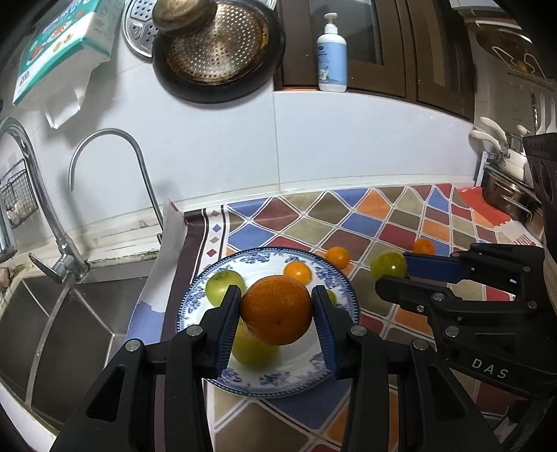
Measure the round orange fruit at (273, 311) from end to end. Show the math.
Physical size ≈ 3.9 cm
Edge pixels: (245, 326), (309, 294)
Apparent size = √((309 − 245)² + (326 − 294)²) = 72 px
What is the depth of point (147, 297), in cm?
26.1
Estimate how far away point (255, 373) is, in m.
0.179
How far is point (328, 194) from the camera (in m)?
0.426
